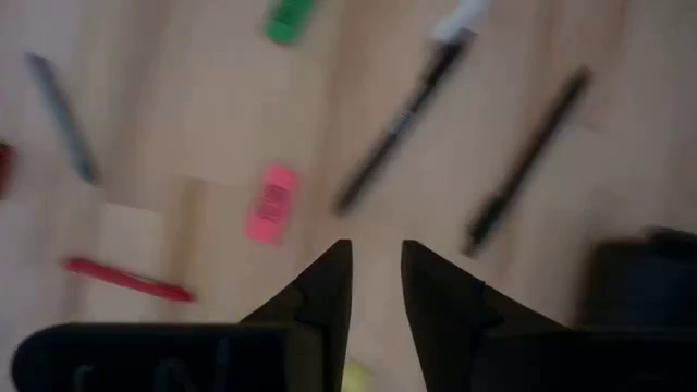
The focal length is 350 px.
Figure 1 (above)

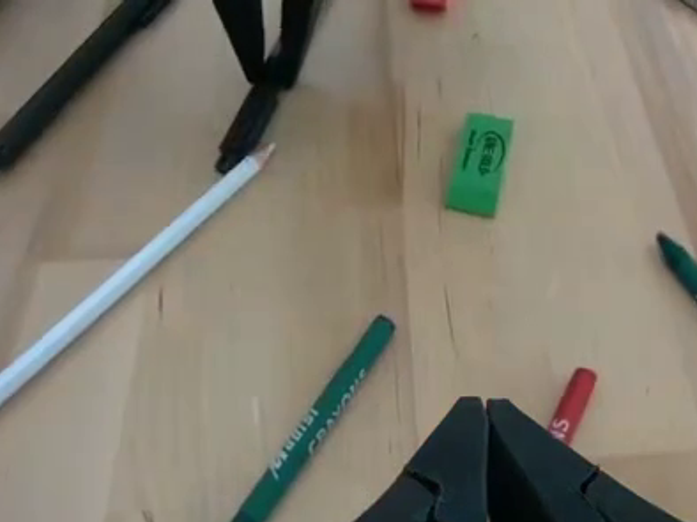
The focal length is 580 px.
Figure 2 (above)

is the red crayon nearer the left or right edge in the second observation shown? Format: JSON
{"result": "right"}
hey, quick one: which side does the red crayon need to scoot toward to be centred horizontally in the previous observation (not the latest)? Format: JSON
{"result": "right"}
